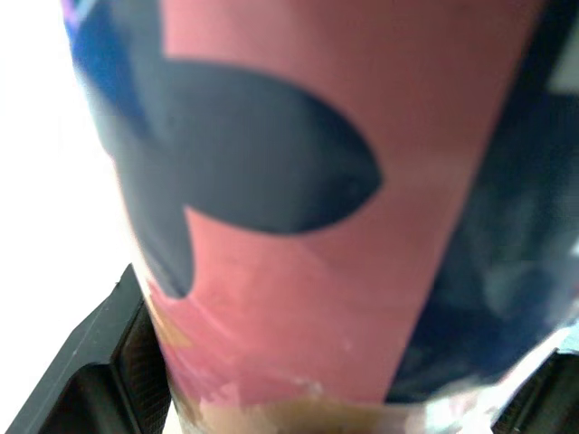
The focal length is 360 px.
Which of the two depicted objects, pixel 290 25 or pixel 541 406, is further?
pixel 541 406

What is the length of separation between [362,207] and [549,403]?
0.179 feet

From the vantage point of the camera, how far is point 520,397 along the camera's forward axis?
65mm

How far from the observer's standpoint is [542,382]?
0.062 metres

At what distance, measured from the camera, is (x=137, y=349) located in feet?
0.207

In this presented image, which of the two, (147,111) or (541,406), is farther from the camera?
(541,406)

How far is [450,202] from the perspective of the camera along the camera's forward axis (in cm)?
4.1

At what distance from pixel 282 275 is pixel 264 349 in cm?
1.5

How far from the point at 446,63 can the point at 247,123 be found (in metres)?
0.021

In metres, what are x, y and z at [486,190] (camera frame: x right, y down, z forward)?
(0.022, -0.003, 0.040)

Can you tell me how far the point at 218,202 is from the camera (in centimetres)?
4.5

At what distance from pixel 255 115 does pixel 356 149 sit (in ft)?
0.037

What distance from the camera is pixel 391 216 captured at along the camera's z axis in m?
0.041

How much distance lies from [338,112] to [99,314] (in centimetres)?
5.6

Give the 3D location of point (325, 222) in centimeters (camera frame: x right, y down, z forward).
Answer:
(0.4, 0.1, 4.3)

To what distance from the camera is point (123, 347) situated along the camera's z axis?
6.0 cm

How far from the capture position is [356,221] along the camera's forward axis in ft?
0.138

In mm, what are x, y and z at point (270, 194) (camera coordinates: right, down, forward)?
(-2, -3, 42)

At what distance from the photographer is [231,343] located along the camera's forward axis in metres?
0.056

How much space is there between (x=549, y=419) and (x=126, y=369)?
0.075 m

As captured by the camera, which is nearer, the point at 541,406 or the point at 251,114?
the point at 251,114
